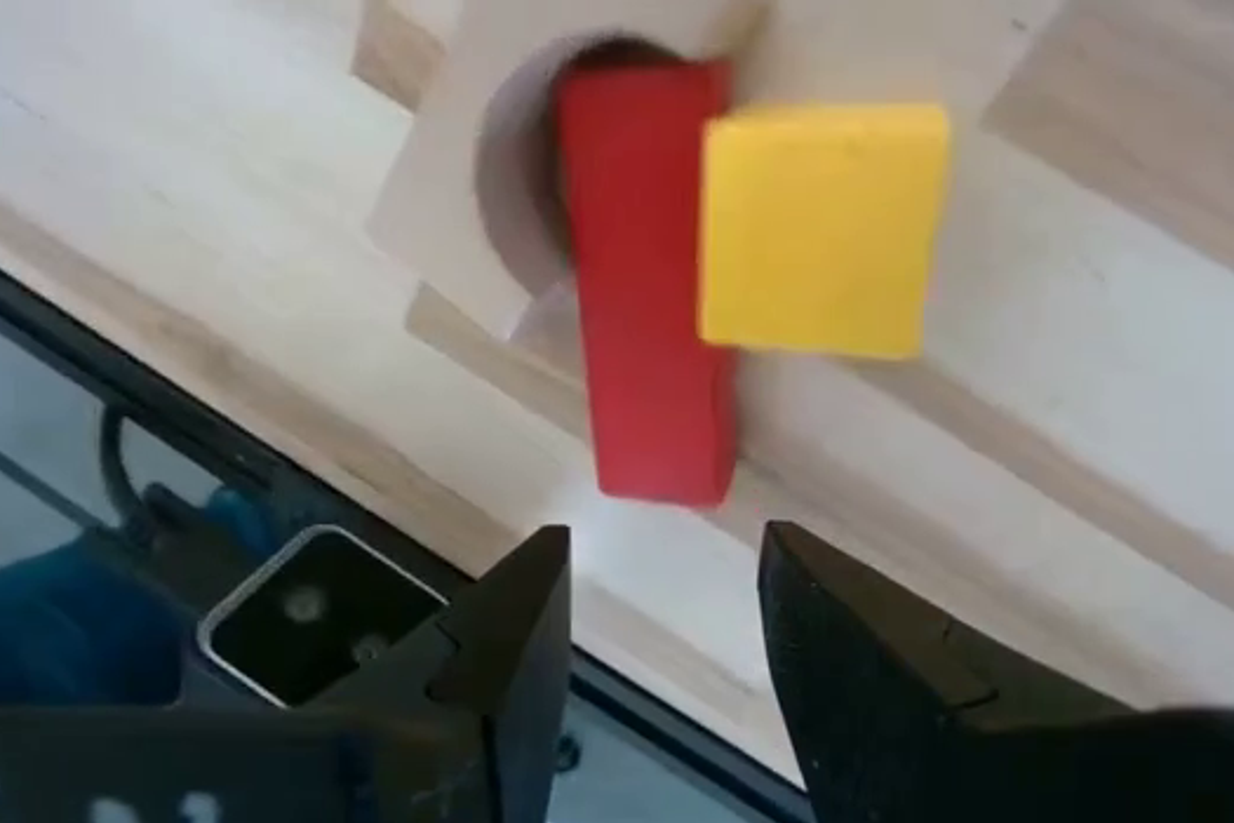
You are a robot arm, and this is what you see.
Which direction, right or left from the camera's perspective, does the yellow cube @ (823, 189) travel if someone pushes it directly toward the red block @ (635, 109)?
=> Left.
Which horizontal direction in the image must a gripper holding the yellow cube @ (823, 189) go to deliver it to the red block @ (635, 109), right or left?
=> Left.
